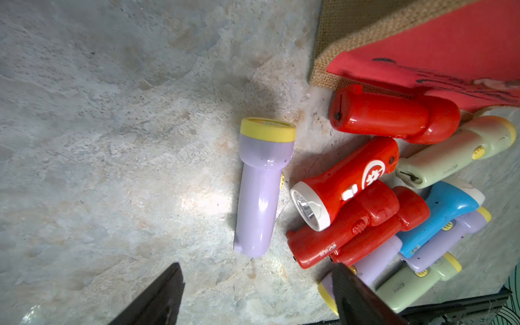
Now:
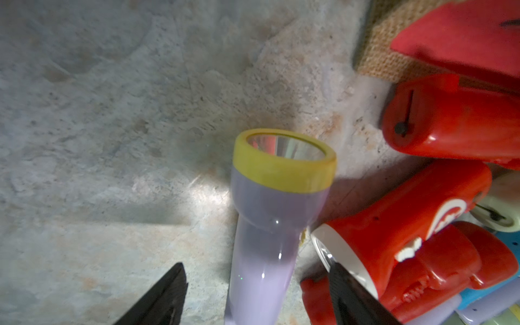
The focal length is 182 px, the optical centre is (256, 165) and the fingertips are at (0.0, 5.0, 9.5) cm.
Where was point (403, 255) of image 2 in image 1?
[346, 195]
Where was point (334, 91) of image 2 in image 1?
[297, 96]
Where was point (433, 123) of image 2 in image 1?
[350, 111]
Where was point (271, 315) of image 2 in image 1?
[264, 235]
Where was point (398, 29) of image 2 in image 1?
[328, 61]
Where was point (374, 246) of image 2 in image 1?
[328, 190]
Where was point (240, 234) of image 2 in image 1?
[243, 178]
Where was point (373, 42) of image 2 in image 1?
[316, 68]
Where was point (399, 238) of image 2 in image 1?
[343, 184]
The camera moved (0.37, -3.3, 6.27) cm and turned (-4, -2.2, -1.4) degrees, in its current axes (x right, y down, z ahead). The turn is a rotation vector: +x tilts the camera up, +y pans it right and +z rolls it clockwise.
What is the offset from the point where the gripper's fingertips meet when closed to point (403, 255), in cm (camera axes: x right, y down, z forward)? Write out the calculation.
In image 1: (346, 195)
Lens distortion: small
Without the rotation = (346, 195) rotated by (4, 2.2, 1.4) degrees = (353, 185)
Parallax in y = 185 − 255 = -70 px
Pixels from centre = 185 − 165 = 20 px
Depth = (focal length × move down − pixels from centre × move ahead) / parallax = (182 × (-3.3) − 20 × 6.27) / (-70) = (-600.6 − 125.4) / (-70) = -726 / (-70) = 10.4 cm
Right of the camera ≈ 8.5 cm
Down from the camera ≈ 4.8 cm
From the fingertips = (right, down, depth) − fingertips = (8.5, 4.8, 10.4) − (0.0, 5.0, 9.5) = (8.5, -0.2, 0.9) cm
Would the fingertips close on that exact spot? no
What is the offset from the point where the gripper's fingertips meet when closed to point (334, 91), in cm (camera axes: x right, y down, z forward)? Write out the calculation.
In image 1: (297, 96)
Lens distortion: small
Without the rotation = (297, 96) rotated by (4, 2.2, 1.4) degrees = (308, 81)
Parallax in x = 308 − 334 = -26 px
Pixels from centre = 308 − 256 = 52 px
Depth = (focal length × move right − pixels from centre × move ahead) / parallax = (182 × 0.37 − 52 × 6.27) / (-26) = (67.34 − 326.04) / (-26) = -258.7 / (-26) = 9.9 cm
Right of the camera ≈ 4.2 cm
Down from the camera ≈ -3.8 cm
From the fingertips = (right, down, depth) − fingertips = (4.2, -3.8, 9.9) − (0.0, 5.0, 9.5) = (4.2, -8.8, 0.4) cm
Would the fingertips close on that exact spot? no
